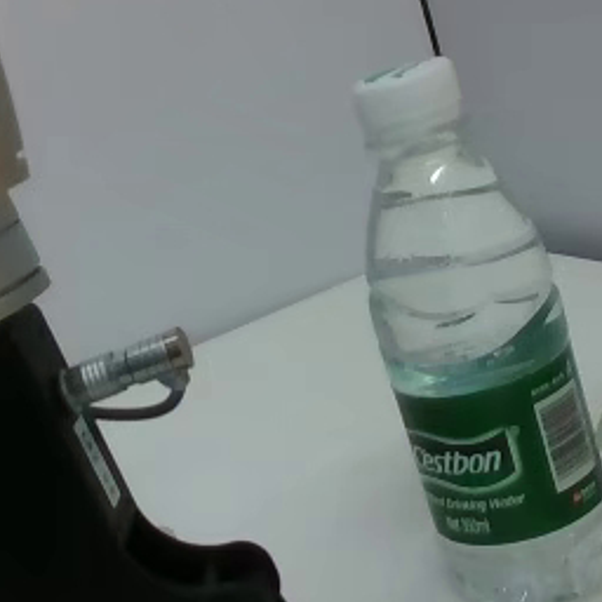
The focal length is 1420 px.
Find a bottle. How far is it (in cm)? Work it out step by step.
Pixel: (483, 365)
Edge pixels: (383, 365), (562, 314)
Apparent span = sqrt((562 - 383)^2 + (365 - 314)^2) = 186 px
Real span: about 5.8 cm
Depth = focal length * real span / apparent span = 1420 * 5.8 / 186 = 44.3 cm
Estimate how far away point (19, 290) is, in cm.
27.5
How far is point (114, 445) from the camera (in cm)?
74.4
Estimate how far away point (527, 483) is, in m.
0.443
